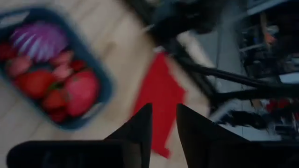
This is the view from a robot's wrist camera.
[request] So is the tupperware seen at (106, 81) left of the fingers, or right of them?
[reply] left
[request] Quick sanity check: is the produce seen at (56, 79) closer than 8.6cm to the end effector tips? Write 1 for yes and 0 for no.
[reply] 0
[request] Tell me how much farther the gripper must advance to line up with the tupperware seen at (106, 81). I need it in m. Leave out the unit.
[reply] 0.12
